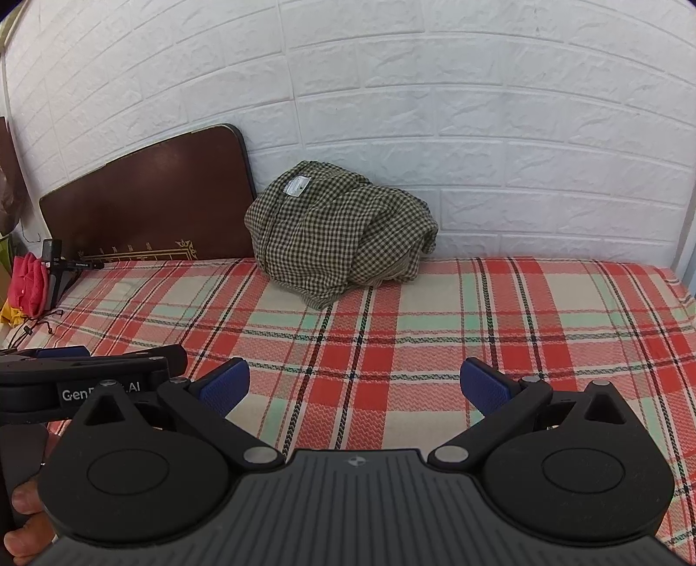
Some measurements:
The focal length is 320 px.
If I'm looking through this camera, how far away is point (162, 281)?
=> Estimated at 22 inches.
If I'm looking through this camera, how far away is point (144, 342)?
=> Estimated at 17 inches.
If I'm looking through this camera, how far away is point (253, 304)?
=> Estimated at 18 inches.
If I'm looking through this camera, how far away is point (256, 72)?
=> Estimated at 16 inches.
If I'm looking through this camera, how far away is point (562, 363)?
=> Estimated at 12 inches.
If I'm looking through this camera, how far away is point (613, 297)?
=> Estimated at 14 inches.
